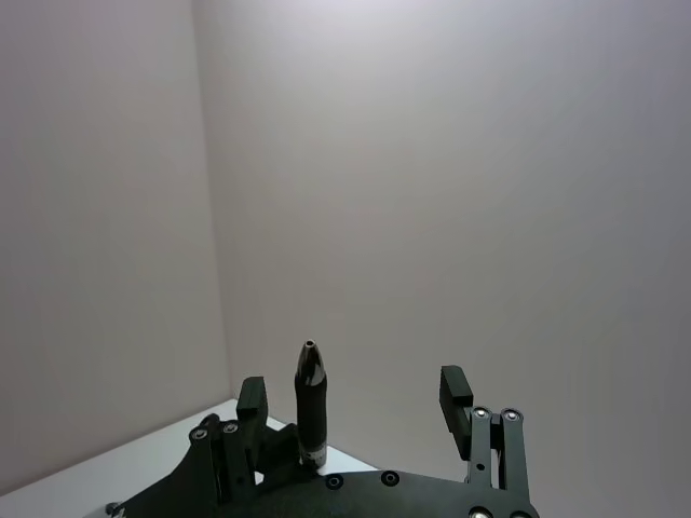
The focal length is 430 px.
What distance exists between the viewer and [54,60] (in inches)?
27.02

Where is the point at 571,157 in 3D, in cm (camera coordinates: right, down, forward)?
(24.3, -11.0, 45.1)

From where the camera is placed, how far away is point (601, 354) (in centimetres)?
45.7

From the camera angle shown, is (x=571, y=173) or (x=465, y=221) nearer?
(x=571, y=173)

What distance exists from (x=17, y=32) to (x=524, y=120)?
74.8 cm

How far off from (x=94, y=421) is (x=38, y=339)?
0.192 metres

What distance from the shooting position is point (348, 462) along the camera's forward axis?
723mm

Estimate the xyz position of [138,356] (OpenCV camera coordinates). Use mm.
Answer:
(-407, 193, 837)

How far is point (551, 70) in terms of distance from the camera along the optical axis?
1.486ft

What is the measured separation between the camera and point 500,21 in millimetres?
480

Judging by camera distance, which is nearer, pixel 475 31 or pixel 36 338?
pixel 475 31

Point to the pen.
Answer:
(311, 405)

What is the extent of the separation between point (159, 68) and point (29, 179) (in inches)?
12.49

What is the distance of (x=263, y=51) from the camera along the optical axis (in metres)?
0.758

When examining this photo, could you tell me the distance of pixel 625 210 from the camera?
0.425 metres

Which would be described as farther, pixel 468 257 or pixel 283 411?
pixel 283 411

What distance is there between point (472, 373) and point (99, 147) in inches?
28.51

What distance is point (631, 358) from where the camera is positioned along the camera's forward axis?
1.438 ft
